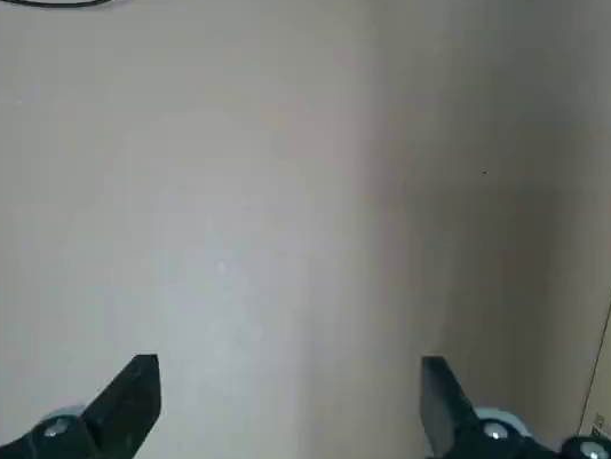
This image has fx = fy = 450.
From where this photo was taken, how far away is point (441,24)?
Roughly 52.8 centimeters.
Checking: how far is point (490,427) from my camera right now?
Roughly 9.6 centimeters from the viewpoint.
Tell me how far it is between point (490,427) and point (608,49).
I get 60.1 centimeters.
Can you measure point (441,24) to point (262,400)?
The distance is about 52.2 centimeters.
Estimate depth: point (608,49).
Around 52.4 centimeters.
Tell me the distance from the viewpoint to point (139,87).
That's 54.7 centimeters.
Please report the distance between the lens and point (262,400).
58.1 centimeters from the camera.
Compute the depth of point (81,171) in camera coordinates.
Depth: 55.9 centimeters.
